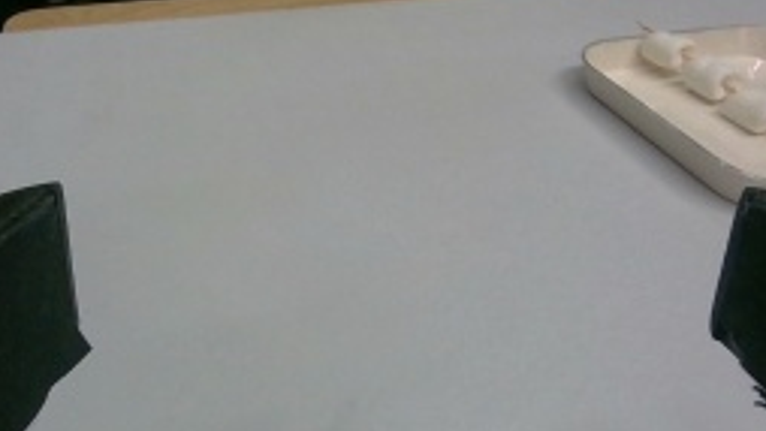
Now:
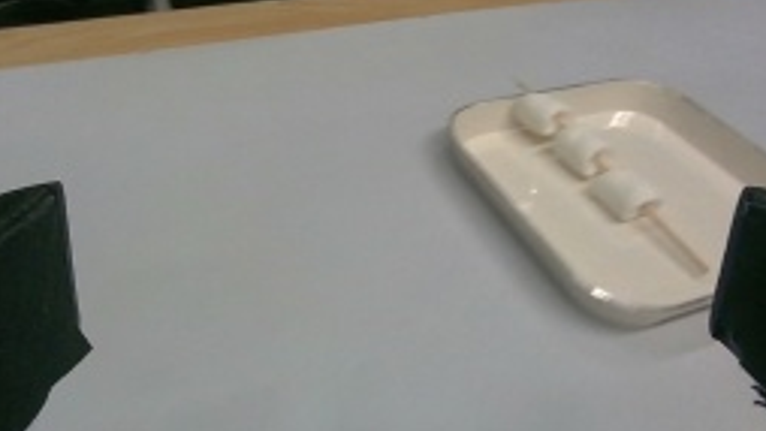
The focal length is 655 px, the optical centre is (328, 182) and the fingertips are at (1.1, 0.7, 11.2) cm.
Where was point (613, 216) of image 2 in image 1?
[746, 130]
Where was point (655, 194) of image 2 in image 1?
out of view
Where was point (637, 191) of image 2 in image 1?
out of view
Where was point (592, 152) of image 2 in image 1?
[721, 76]
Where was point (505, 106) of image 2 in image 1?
[632, 46]
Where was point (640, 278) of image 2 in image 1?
out of view
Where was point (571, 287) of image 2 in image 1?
[717, 173]
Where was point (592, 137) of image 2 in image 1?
[719, 65]
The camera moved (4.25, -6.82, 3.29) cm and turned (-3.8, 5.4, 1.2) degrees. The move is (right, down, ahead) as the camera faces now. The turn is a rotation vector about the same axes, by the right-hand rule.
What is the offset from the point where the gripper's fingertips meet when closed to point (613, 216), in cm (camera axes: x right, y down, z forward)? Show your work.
Same point in image 1: (746, 130)
Lens distortion: small
With the camera's turn undone = (746, 130) rotated by (3.8, -5.4, -1.2) degrees = (665, 82)
Disparity in y = 82 - 216 = -134 px
Pixels from centre = 82 - 182 = -100 px
Depth = (focal length * move down - pixels from centre * move ahead) / disparity = (655 * (-6.82) - (-100) * 3.29) / (-134) = (-4467.1 - (-329)) / (-134) = -4138.1 / (-134) = 30.9 cm
Right of the camera = (x - centre x) * depth / focal length = (613 - 328) * 30.9 / 655 = 13.4 cm
Down from the camera = (y - centre y) * depth / focal length = (216 - 182) * 30.9 / 655 = 1.6 cm
From the fingertips = (right, down, depth) - fingertips = (13.4, 1.6, 30.9) - (1.1, 0.7, 11.2) = (12.3, 0.9, 19.7) cm
Would closing now pinch that exact spot? no
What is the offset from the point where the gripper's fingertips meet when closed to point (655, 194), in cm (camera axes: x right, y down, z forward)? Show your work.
Same point in image 1: out of view, so can't triangulate
Estimated depth ≈ 30.9 cm
Right of the camera = (x - centre x) * depth / focal length = (655 - 328) * 30.9 / 655 = 15.4 cm
Down from the camera = (y - centre y) * depth / focal length = (194 - 182) * 30.9 / 655 = 0.6 cm
From the fingertips = (right, down, depth) - fingertips = (15.4, 0.6, 30.9) - (1.1, 0.7, 11.2) = (14.3, -0.1, 19.7) cm
Would closing now pinch that exact spot? no
